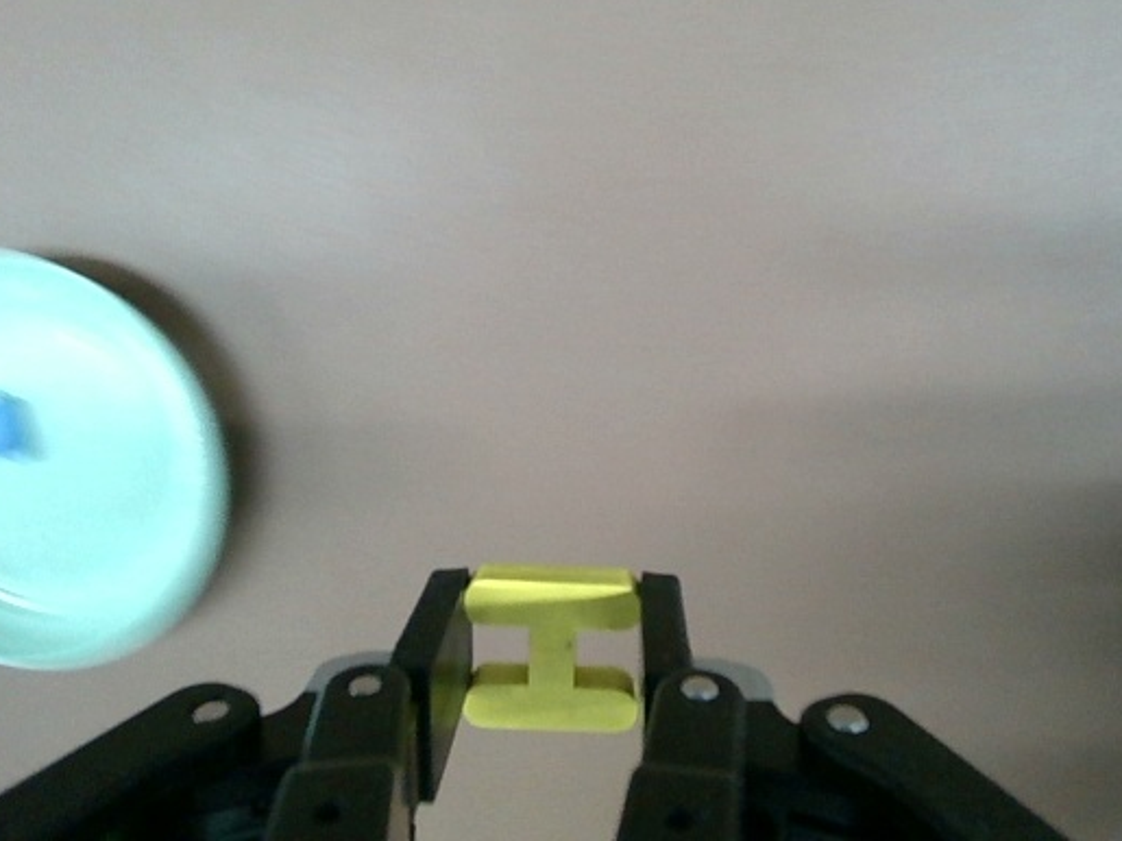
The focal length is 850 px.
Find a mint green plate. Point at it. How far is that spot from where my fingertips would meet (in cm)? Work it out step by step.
Where the fingertips would meet: pixel (553, 646), depth ≈ 16.4 cm
Mint green plate: pixel (64, 460), depth ≈ 40.9 cm
Ahead = object depth − fingertip depth = 40.9 − 16.4 = 24.5 cm
Right of the fingertips ≈ -25.4 cm
Down from the fingertips ≈ 0.3 cm
Distance = √(ahead² + right² + down²) = √(24.5² + (-25.4)² + 0.3²) = 35.3 cm
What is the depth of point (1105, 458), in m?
0.38
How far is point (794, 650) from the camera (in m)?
0.41
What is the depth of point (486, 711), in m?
0.15
